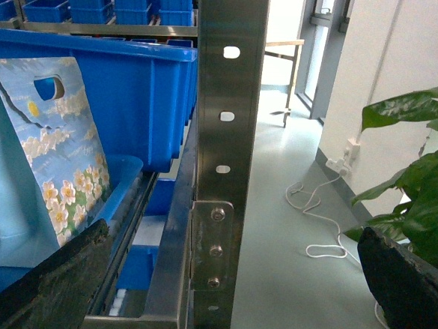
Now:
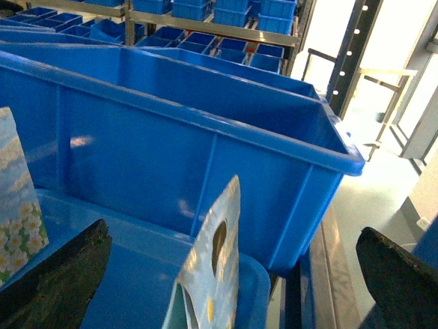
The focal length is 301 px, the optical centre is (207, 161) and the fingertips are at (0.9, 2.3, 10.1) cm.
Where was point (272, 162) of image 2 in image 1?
[124, 67]
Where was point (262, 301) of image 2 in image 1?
[133, 173]
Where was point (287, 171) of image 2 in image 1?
[137, 73]
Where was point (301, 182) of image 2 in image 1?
[150, 77]
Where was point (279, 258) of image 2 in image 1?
[156, 152]
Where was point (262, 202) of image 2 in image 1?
[127, 104]
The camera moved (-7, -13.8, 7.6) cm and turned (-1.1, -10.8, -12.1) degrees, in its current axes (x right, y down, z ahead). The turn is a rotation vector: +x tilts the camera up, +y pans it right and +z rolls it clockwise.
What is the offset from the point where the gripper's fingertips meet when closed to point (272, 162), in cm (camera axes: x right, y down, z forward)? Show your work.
In image 1: (124, 67)
Lens distortion: small
Without the rotation = (124, 67) rotated by (1.1, 10.8, 12.1) degrees = (203, 54)
Parallax in y = 54 - 162 = -108 px
Pixels from centre = 54 - 161 = -107 px
Depth = (focal length * move down - pixels from centre * move ahead) / parallax = (301 * (-13.8) - (-107) * 7.6) / (-108) = (-4153.8 - (-813.2)) / (-108) = -3340.6 / (-108) = 30.9 cm
Right of the camera = (x - centre x) * depth / focal length = (272 - 207) * 30.9 / 301 = 6.7 cm
Down from the camera = (y - centre y) * depth / focal length = (162 - 161) * 30.9 / 301 = 0.1 cm
Offset = (right, down, depth) - fingertips = (6.7, 0.1, 30.9) - (0.9, 2.3, 10.1) = (5.8, -2.2, 20.8) cm
Between the fingers? no
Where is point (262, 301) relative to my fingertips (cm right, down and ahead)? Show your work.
In image 1: (133, 173)
Lens distortion: small
Without the rotation = (133, 173) rotated by (1.1, 10.8, 12.1) degrees = (191, 158)
Parallax in y = 158 - 301 = -143 px
Pixels from centre = 158 - 161 = -3 px
Depth = (focal length * move down - pixels from centre * move ahead) / parallax = (301 * (-13.8) - (-3) * 7.6) / (-143) = (-4153.8 - (-22.8)) / (-143) = -4131 / (-143) = 28.9 cm
Right of the camera: about 5.3 cm
Down from the camera: about 13.6 cm
Offset = (right, down, depth) - fingertips = (5.3, 13.6, 28.9) - (0.9, 2.3, 10.1) = (4.4, 11.3, 18.8) cm
Between the fingers? no
